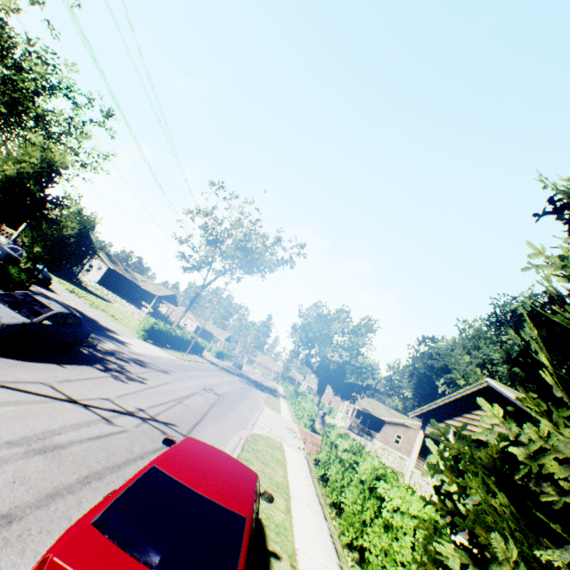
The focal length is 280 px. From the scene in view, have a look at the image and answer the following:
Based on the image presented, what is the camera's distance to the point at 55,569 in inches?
86.3

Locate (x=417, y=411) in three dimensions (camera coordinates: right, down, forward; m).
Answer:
(7.22, 6.93, 15.55)

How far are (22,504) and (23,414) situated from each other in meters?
2.75

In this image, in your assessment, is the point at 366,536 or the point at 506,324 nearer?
the point at 366,536

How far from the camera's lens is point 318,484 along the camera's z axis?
441 inches

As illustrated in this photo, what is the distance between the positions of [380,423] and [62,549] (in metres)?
52.0

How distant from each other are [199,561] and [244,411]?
16.8 m

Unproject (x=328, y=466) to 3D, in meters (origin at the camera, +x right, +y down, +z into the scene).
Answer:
(1.91, 8.03, 12.63)

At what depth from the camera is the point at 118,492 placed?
2975 millimetres

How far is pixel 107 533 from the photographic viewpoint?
2.59 metres

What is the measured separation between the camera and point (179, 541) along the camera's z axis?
272 cm

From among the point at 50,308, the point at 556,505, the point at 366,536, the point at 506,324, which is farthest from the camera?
the point at 506,324

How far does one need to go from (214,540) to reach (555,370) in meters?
5.46

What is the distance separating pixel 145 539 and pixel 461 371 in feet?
196

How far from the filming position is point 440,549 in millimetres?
3555

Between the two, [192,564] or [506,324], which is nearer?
[192,564]

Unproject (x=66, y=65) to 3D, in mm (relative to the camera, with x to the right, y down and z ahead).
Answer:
(-9566, -9605, 12469)

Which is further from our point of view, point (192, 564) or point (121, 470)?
point (121, 470)

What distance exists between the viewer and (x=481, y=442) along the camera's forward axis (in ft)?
39.5

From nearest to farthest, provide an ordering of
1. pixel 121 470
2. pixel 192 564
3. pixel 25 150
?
1. pixel 192 564
2. pixel 121 470
3. pixel 25 150

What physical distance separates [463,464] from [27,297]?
1288 cm

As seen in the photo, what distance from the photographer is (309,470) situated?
41.0ft

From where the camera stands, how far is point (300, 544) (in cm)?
634
